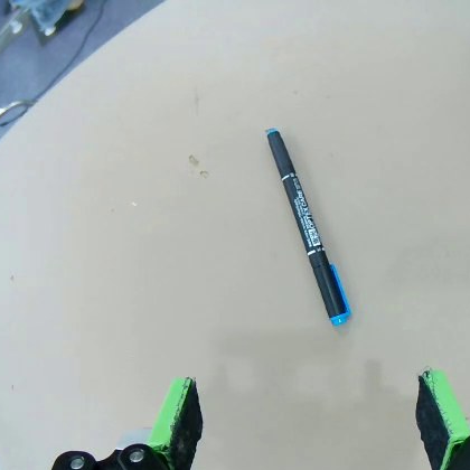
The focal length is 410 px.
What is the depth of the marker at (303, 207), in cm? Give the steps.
Real span ~ 13.2 cm
Edges: (276, 129), (343, 323)
Apparent span = sqrt((343 - 276)**2 + (323 - 129)**2) = 205 px
Depth = focal length * real span / apparent span = 410 * 13.2 / 205 = 26.4 cm
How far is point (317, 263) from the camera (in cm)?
24.1
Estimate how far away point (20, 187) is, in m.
0.30
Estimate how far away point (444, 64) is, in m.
0.25
